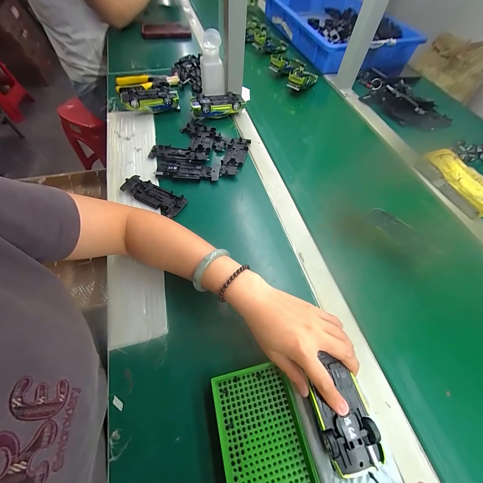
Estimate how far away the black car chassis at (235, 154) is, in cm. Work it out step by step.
Edge pixels: (242, 137), (226, 176)
True span ≈ 9.1 cm
Span in the image = √((242 - 226)² + (176 - 137)²) = 42 px
Focal length ≈ 220 px
Distance from the camera = focal length · true span / span in the image = 220 · 9.1 / 42 = 47.7 cm
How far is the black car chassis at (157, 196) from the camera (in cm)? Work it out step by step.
Edge pixels: (125, 179), (181, 210)
True span ≈ 12.0 cm
Span in the image = √((181 - 125)² + (210 - 179)²) = 64 px
Distance from the camera = focal length · true span / span in the image = 220 · 12.0 / 64 = 41.2 cm
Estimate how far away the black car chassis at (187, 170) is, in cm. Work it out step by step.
Edge pixels: (156, 169), (219, 173)
True span ≈ 12.9 cm
Span in the image = √((219 - 156)² + (173 - 169)²) = 63 px
Distance from the camera = focal length · true span / span in the image = 220 · 12.9 / 63 = 45.0 cm
